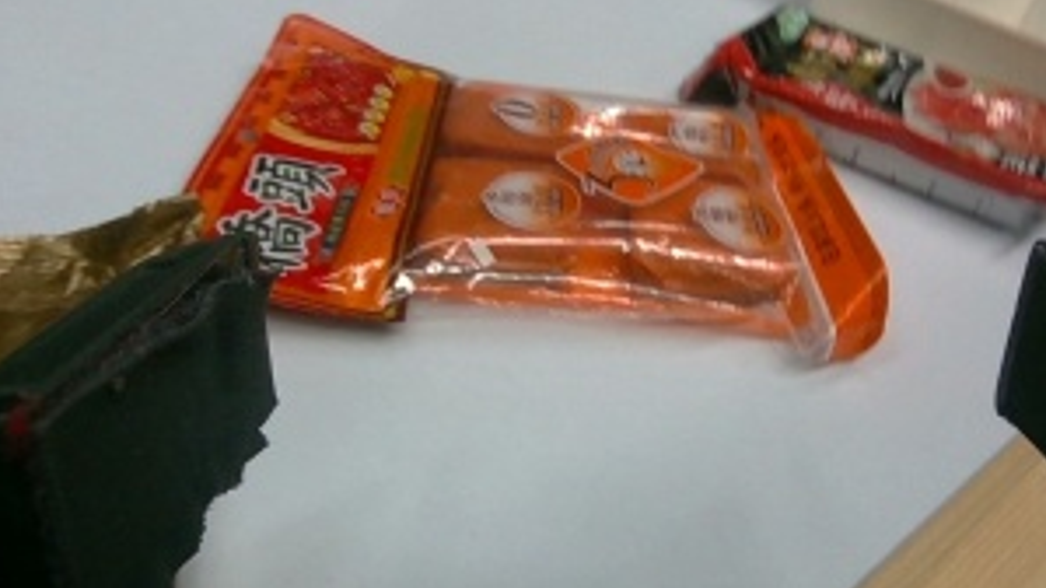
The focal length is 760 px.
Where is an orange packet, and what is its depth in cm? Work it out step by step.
Pixel: (309, 176)
Edge pixels: (211, 144), (417, 186)
Apparent size = √((417 − 211)² + (186 − 144)²) = 210 px
Actual size ≈ 8.3 cm
Distance = focal length × actual size / apparent size = 760 × 8.3 / 210 = 30.0 cm
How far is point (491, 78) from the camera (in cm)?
41.1
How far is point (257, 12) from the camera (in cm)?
43.1
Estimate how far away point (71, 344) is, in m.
0.062
